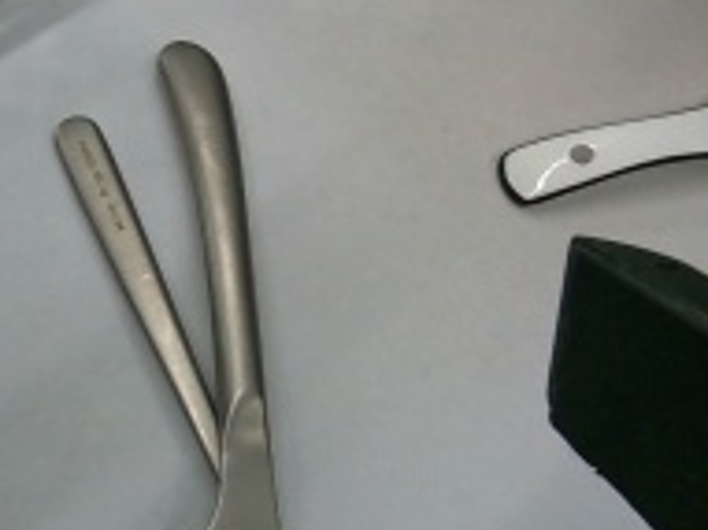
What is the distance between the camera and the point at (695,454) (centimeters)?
The point at (695,454) sits about 8.7 centimeters away.
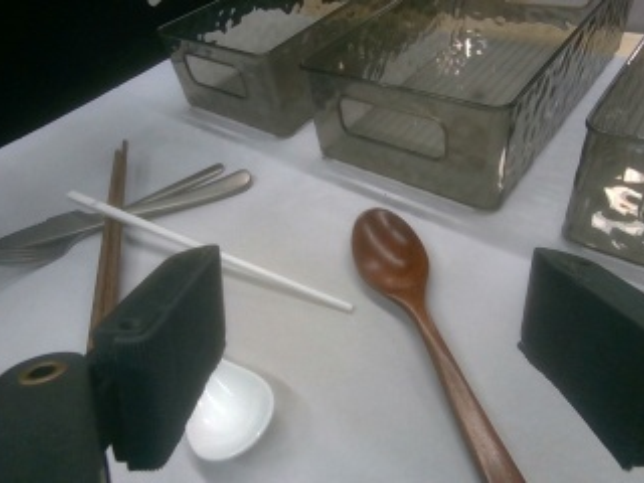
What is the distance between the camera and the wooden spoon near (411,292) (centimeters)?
The wooden spoon near (411,292) sits about 23.4 centimeters away.
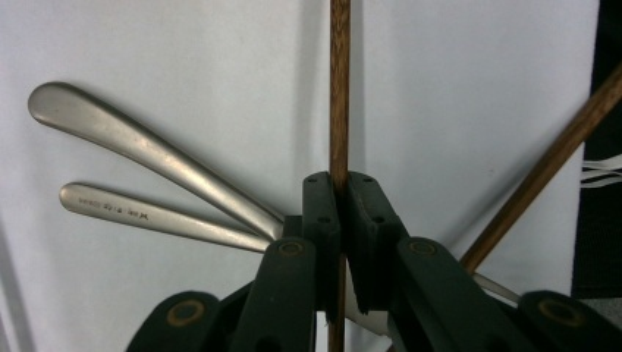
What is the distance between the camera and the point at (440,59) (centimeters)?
The point at (440,59) sits about 11.9 centimeters away.
